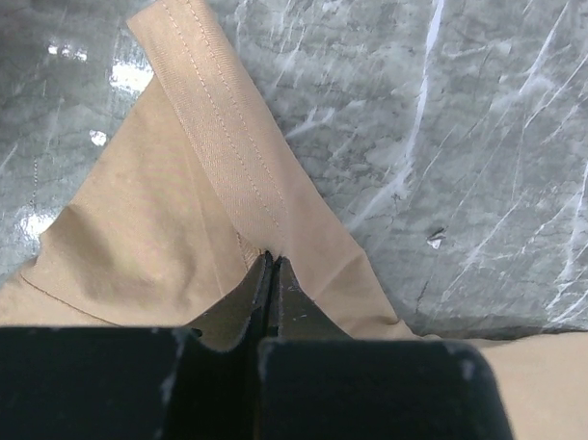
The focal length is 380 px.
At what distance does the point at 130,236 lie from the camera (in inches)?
6.90

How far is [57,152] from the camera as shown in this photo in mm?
165

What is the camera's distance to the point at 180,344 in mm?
36

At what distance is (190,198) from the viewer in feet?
0.581

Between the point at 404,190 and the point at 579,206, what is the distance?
111 mm

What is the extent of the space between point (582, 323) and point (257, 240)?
0.735ft

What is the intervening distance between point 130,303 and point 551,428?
0.956 feet

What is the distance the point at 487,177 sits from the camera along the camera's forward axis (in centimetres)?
20.4

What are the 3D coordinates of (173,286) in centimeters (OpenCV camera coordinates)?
(-5.8, 3.2, 18.3)

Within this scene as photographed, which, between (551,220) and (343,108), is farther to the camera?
(551,220)

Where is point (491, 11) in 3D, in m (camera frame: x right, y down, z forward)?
(0.095, -0.101, 0.180)

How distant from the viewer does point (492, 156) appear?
7.91 inches

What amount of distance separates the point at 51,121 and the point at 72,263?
62 mm

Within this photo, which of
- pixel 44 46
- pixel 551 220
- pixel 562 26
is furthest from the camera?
pixel 551 220

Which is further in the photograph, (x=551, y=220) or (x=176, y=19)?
(x=551, y=220)

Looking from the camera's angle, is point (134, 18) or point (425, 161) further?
point (425, 161)

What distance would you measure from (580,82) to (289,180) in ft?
0.538

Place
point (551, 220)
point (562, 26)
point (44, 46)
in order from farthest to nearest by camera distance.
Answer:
point (551, 220), point (562, 26), point (44, 46)

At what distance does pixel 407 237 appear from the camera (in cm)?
20.5

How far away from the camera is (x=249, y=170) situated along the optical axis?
0.167 m

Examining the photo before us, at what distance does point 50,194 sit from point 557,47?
25.7 centimetres

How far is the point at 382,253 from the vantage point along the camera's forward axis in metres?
0.205

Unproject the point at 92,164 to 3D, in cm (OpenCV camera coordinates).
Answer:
(-9.1, -2.5, 16.9)
